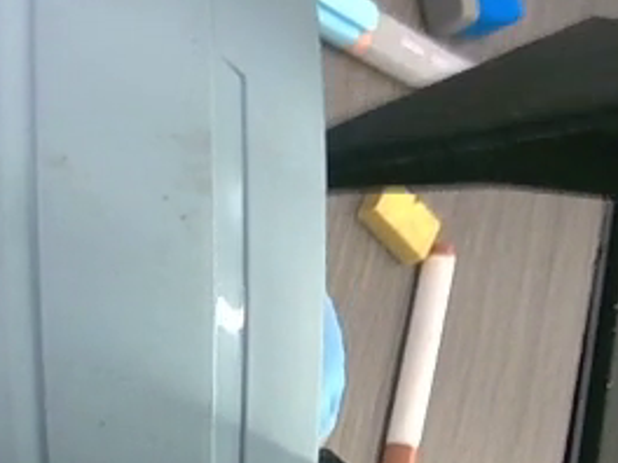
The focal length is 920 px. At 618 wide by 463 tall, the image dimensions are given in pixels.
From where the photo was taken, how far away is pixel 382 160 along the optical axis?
150 mm

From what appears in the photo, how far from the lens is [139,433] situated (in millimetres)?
107

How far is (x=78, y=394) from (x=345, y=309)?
0.898ft

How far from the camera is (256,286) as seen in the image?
0.357 ft

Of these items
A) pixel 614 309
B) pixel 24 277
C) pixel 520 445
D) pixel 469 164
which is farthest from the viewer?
pixel 614 309

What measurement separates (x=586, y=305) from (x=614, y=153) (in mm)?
369

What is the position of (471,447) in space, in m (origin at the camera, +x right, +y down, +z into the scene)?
(0.070, 0.094, 0.402)

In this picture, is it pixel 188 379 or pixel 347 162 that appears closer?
pixel 188 379

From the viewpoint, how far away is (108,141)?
0.341ft

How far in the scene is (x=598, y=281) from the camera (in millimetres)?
499

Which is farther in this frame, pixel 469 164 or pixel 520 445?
pixel 520 445

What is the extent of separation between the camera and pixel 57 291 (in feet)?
0.336

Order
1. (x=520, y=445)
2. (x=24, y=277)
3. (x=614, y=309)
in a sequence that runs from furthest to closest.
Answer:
1. (x=614, y=309)
2. (x=520, y=445)
3. (x=24, y=277)

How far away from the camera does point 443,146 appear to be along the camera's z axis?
5.66 inches

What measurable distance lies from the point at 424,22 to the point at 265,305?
0.367m

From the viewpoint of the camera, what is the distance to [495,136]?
0.139 m

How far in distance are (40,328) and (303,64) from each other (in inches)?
1.72

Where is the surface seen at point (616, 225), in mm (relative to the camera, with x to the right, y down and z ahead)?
(165, -1, 527)

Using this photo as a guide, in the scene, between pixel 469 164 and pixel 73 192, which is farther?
pixel 469 164

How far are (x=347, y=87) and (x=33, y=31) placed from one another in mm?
310

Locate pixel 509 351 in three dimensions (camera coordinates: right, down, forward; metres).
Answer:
(0.091, 0.056, 0.434)

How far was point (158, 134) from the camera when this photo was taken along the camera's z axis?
0.346 ft

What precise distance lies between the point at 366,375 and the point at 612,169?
251mm
